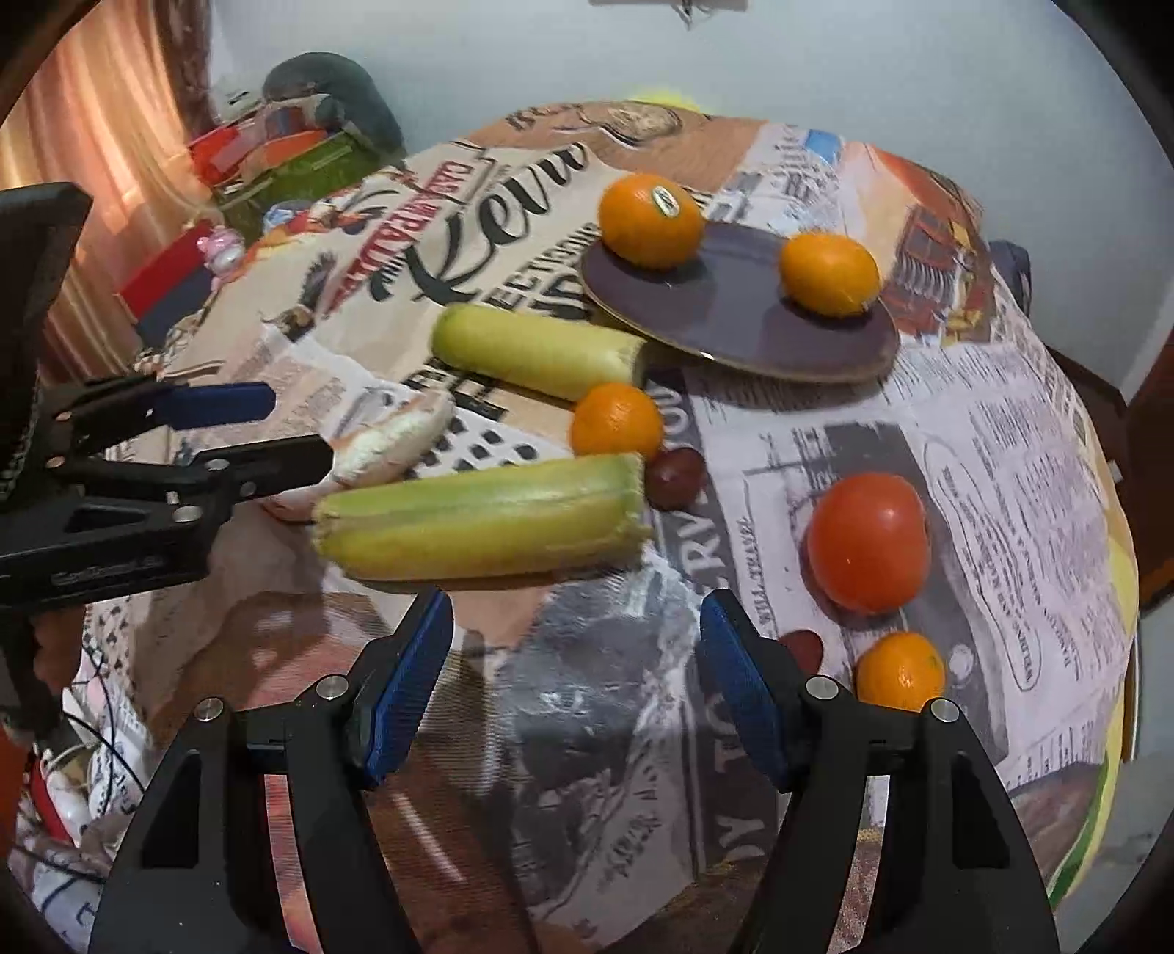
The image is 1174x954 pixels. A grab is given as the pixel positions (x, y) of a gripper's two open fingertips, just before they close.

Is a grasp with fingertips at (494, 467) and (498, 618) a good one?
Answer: Yes

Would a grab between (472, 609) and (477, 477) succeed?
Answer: Yes

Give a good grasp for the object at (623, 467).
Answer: [[506, 456], [522, 631]]

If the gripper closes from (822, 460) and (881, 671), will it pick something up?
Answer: Yes

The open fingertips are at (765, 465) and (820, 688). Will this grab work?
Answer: No

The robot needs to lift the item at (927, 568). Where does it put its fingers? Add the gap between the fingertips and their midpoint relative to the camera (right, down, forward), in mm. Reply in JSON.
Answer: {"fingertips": [[797, 487], [913, 632]], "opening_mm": 73, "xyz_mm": [104, 26, 141]}

